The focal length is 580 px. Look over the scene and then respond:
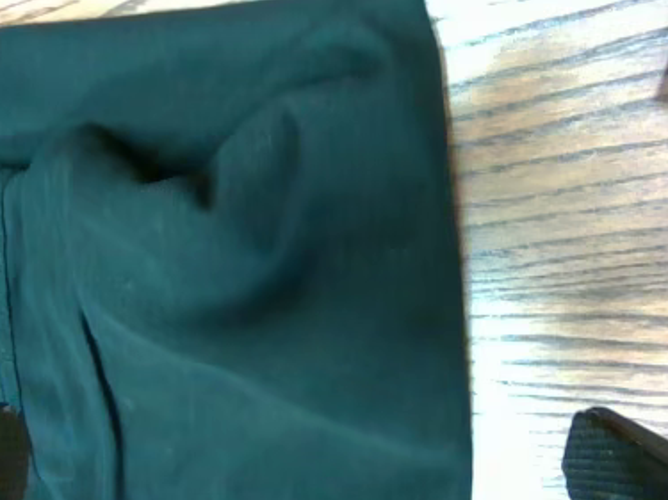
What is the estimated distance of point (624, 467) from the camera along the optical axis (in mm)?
83

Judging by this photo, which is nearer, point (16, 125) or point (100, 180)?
point (100, 180)

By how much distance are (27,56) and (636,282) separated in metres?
0.220

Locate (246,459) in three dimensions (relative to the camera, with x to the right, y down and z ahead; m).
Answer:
(-0.034, 0.081, 0.224)

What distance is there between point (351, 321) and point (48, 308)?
109 millimetres

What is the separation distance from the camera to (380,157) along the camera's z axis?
180 mm

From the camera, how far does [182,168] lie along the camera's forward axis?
0.199m

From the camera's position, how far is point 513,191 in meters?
0.186

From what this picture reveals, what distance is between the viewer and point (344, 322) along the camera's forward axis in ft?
0.634

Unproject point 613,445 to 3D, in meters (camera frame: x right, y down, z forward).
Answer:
(0.040, 0.028, 0.086)

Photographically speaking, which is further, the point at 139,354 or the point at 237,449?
the point at 237,449

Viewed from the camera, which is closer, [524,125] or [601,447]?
[601,447]

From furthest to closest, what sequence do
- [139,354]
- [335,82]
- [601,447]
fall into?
[139,354] → [335,82] → [601,447]

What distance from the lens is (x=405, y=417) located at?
206mm

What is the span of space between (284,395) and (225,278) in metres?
0.047

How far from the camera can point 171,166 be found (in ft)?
0.653

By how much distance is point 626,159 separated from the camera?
17.6 cm

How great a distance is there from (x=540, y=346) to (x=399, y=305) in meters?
0.051

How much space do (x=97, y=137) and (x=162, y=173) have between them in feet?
0.083

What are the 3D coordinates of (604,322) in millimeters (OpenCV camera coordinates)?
(88, 24, 195)

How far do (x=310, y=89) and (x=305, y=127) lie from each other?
1.2 cm

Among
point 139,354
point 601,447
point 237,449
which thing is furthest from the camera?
point 237,449

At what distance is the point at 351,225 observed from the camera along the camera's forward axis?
0.606 ft
